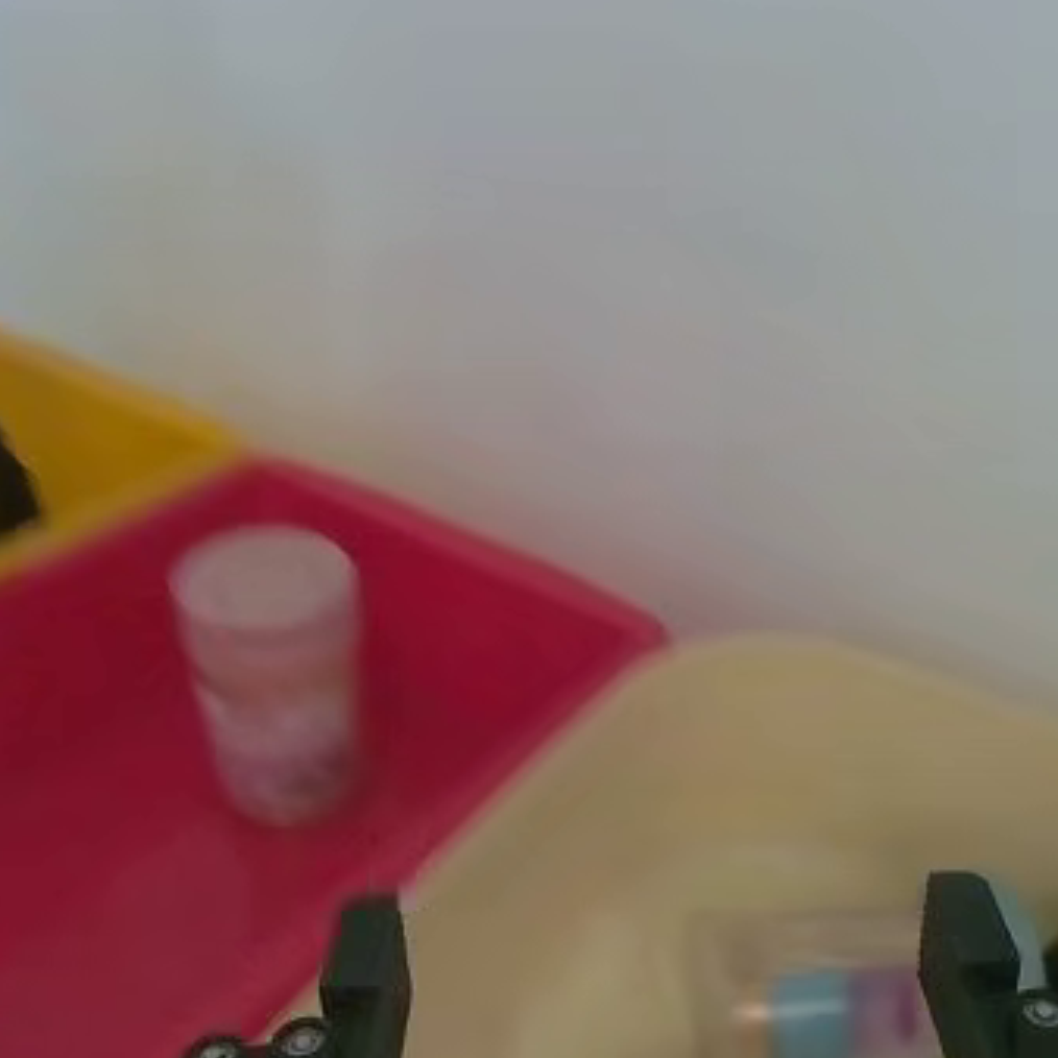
I'd like to know the width of the pink-lidded jar near column 264, row 596. A rough figure will do.
=> Just about 2 in.
The pink-lidded jar near column 264, row 596: how long? A rough figure will do.
=> 3 in, roughly.
